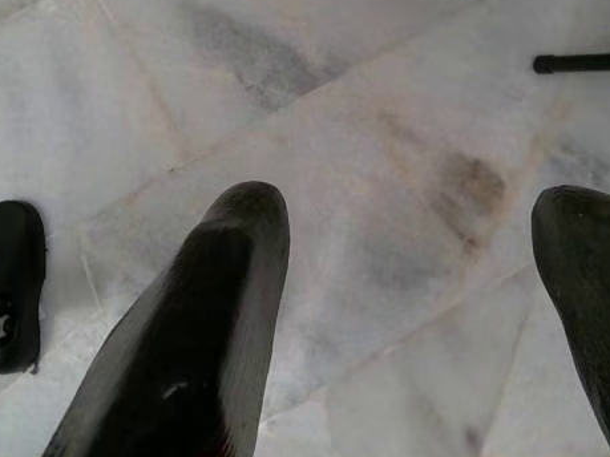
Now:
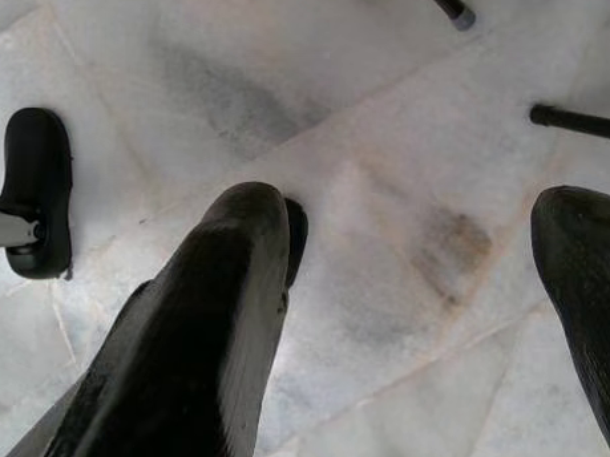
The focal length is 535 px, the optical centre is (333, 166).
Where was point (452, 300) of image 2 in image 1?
[472, 242]
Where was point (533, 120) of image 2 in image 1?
[536, 70]
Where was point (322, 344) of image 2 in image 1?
[347, 289]
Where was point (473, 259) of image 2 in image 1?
[490, 202]
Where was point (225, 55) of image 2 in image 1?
[251, 16]
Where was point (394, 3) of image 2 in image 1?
out of view
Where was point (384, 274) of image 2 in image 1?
[406, 218]
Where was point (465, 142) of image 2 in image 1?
[475, 92]
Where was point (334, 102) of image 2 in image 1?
[352, 57]
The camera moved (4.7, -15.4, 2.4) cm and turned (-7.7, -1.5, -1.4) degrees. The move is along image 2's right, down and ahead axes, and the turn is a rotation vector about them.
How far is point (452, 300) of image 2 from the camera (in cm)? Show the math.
Match in image 1: (472, 242)
Lens distortion: small
With the camera's turn undone = (472, 242) rotated by (7.7, 1.5, 1.4) degrees = (485, 173)
Disparity in y = 173 - 300 = -127 px
Pixels from centre = 173 - 166 = 7 px
Depth = (focal length * move down - pixels from centre * move ahead) / disparity = (535 * (-15.4) - 7 * 2.4) / (-127) = (-8239 - 16.8) / (-127) = -8255.8 / (-127) = 65.0 cm
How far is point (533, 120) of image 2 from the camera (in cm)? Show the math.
Match in image 1: (536, 70)
Lens distortion: small
With the camera's turn undone = (536, 70) rotated by (7.7, 1.5, 1.4) degrees = (563, -3)
Disparity in y = -3 - 120 = -123 px
Pixels from centre = -3 - 166 = -169 px
Depth = (focal length * move down - pixels from centre * move ahead) / disparity = (535 * (-15.4) - (-169) * 2.4) / (-123) = (-8239 - (-405.6)) / (-123) = -7833.4 / (-123) = 63.7 cm
